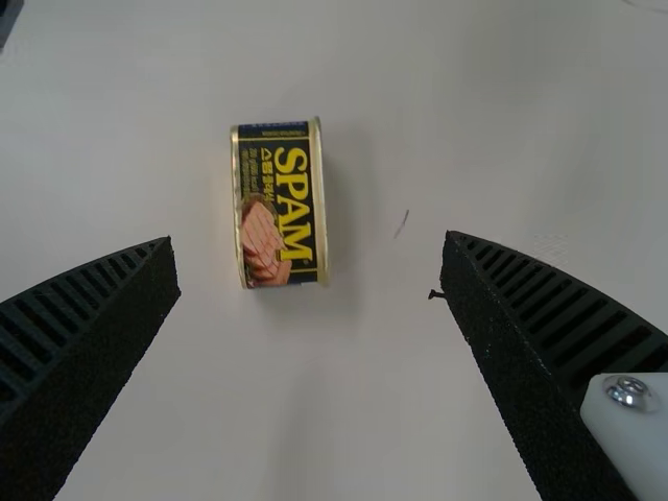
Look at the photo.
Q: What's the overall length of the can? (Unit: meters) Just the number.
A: 0.091
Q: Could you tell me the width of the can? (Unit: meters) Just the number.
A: 0.050
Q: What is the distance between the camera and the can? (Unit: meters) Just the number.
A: 0.230
